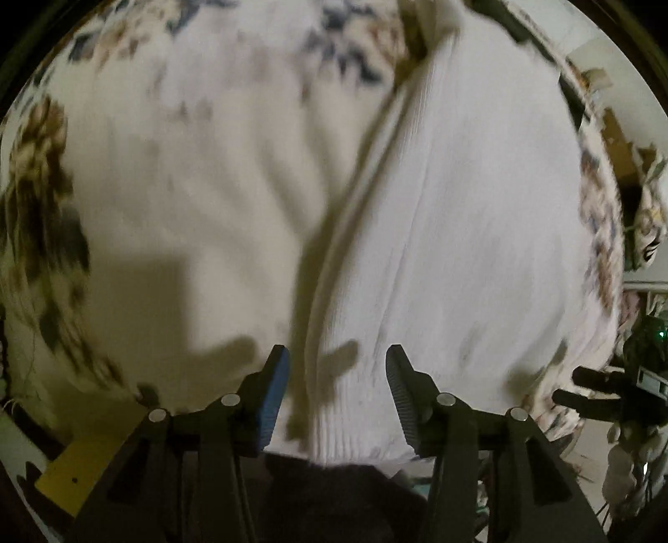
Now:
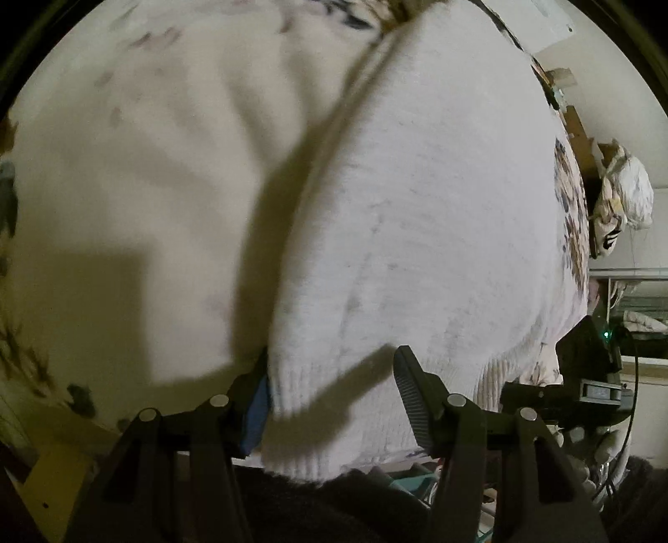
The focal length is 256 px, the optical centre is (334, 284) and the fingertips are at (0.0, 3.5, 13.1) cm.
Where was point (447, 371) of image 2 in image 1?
[460, 387]
